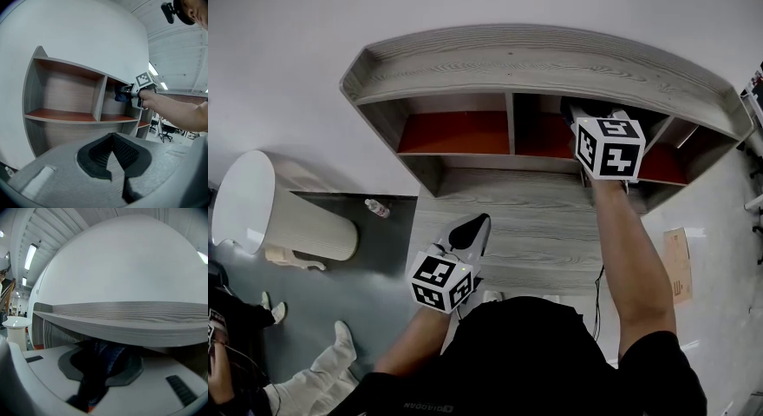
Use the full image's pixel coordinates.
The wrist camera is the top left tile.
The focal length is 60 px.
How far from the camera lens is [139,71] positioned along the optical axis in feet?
1.778

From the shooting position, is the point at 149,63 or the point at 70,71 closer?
the point at 70,71

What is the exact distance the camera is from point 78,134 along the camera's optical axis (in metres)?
0.368

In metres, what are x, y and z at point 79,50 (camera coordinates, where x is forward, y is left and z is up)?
(0.299, 0.166, 0.327)

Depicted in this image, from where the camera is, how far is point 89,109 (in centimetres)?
37.6

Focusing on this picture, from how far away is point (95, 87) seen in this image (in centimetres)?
35.3

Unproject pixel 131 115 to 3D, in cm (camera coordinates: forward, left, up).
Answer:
(46.1, -21.7, -9.9)

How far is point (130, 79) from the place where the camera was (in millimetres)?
498

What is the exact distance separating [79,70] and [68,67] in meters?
0.047

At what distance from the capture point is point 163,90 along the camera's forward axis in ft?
11.677

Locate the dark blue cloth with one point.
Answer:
(120, 95)

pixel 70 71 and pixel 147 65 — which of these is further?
pixel 147 65

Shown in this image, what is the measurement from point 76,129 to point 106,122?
0.696 feet

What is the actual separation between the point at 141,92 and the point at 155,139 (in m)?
2.600

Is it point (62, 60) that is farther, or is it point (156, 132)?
point (156, 132)

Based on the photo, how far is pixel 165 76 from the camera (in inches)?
82.93

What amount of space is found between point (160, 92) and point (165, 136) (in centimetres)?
394.7

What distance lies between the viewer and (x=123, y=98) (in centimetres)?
31.8
